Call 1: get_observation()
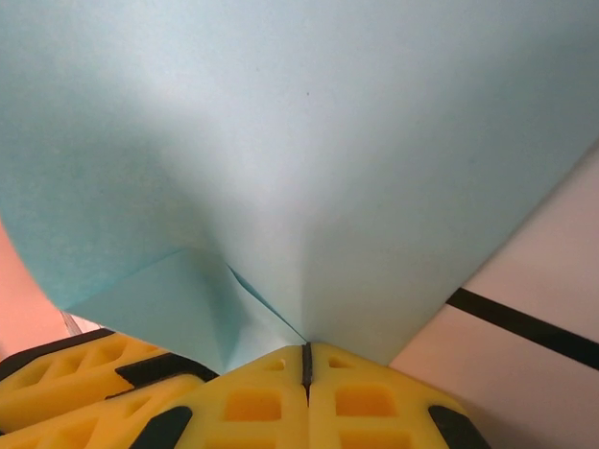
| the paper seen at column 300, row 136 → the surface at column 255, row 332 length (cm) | 6.4 |
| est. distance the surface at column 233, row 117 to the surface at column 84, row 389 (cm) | 8.3 |
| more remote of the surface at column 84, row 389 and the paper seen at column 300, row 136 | surface at column 84, row 389 |
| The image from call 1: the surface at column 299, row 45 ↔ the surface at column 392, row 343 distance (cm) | 5.6 |
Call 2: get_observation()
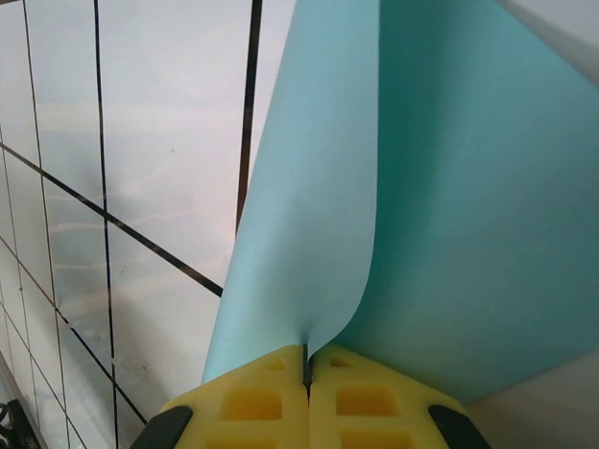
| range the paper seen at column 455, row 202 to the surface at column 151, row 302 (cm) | 13.7 |
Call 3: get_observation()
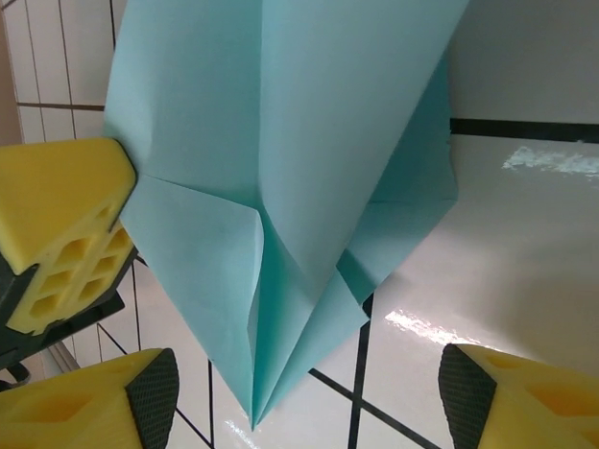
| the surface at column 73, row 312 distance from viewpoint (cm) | 13.1 |
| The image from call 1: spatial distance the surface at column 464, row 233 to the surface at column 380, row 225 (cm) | 1.4 |
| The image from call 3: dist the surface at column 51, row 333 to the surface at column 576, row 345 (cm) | 16.7 |
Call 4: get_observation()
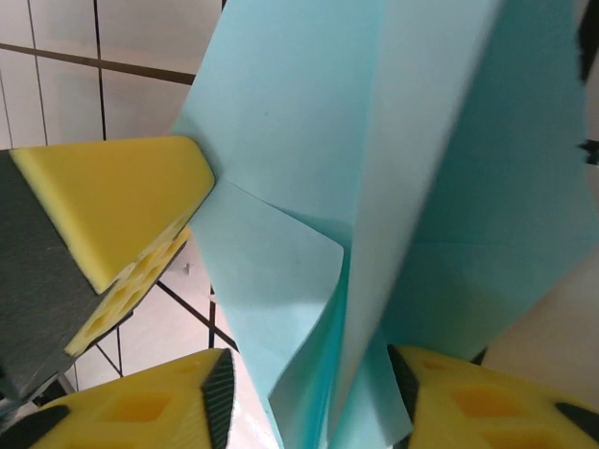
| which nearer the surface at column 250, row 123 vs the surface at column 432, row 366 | surface at column 432, row 366 |
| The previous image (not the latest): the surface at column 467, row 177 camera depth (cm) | 9.9 |
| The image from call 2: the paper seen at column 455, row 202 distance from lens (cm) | 6.9 |
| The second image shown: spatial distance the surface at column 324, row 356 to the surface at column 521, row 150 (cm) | 5.5 |
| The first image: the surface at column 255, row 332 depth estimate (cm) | 10.9 |
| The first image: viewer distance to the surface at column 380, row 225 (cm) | 6.4 |
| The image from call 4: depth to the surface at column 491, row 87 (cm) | 7.4 |
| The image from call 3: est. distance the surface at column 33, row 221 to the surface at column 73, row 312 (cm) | 4.8 |
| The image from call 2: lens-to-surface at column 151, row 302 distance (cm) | 16.3 |
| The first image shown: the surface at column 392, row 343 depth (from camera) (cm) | 7.2 |
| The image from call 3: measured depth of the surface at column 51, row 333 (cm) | 14.0 |
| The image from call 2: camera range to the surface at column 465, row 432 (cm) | 5.5 |
